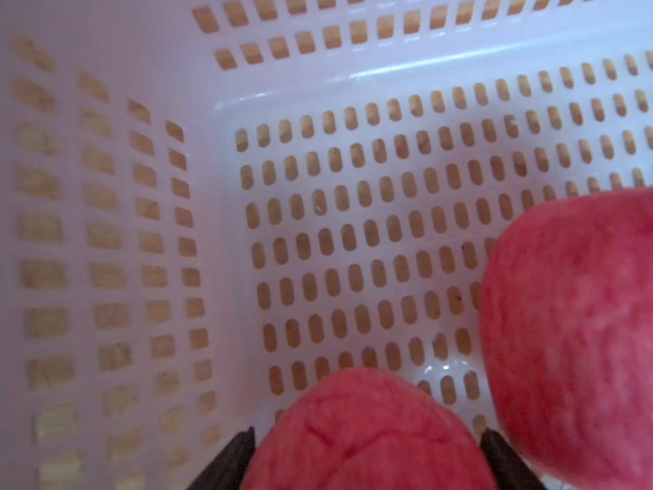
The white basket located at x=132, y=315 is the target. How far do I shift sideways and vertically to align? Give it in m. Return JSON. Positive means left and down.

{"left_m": 0.069, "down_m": -0.035}

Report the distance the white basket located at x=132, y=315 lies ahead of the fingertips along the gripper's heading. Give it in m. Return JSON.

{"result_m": 0.014}

